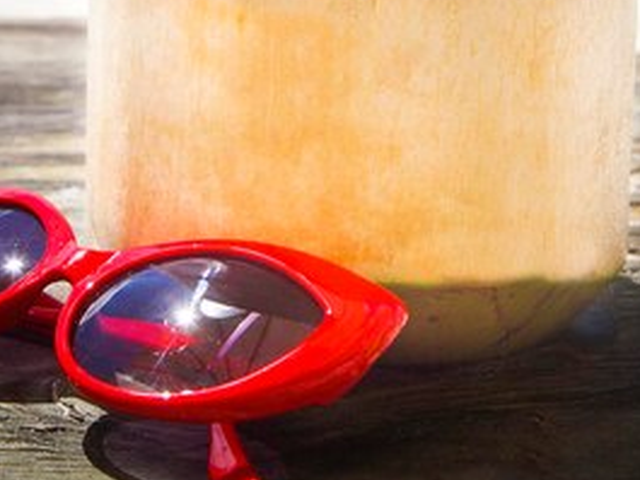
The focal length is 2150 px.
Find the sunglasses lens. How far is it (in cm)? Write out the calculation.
Position in the image: (192, 324)
Edge pixels: (73, 343), (317, 305)
Size in pixels = sqrt((317 - 73)**2 + (343 - 305)**2) = 247 px
Physical size ~ 5.5 cm
Distance = focal length * physical size / size in pixels = 2150 * 5.5 / 247 = 47.9 cm
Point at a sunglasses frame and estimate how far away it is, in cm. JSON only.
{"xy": [97, 271], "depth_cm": 50.4}
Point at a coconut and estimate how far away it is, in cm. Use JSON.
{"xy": [377, 61], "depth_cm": 48.1}
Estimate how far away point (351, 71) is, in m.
0.482
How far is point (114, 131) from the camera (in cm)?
52.0
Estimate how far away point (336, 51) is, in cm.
48.2
